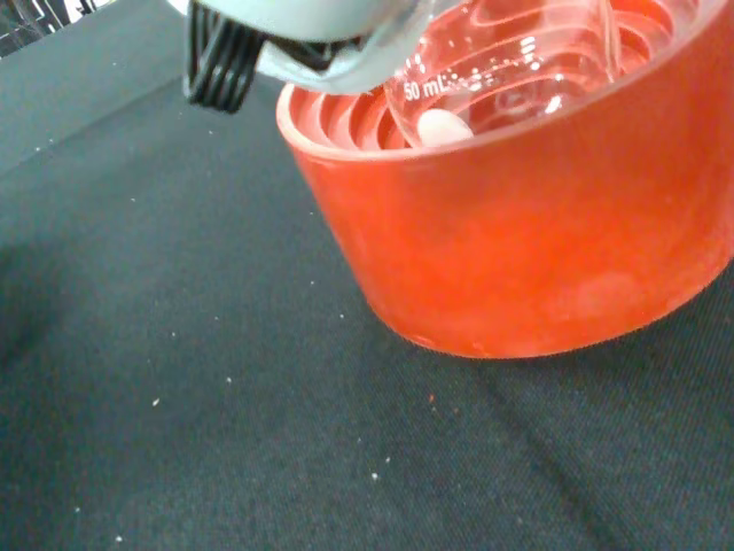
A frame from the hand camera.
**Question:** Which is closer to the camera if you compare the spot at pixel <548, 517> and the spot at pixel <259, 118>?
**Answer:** the spot at pixel <548, 517>

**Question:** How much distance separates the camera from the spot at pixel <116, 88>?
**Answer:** 408 millimetres

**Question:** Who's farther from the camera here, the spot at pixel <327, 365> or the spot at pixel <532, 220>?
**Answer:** the spot at pixel <327, 365>

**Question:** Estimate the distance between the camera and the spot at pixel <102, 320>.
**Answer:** 212 millimetres

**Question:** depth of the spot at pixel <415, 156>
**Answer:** 116 millimetres

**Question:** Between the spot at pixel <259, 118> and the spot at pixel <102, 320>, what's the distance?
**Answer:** 119 millimetres

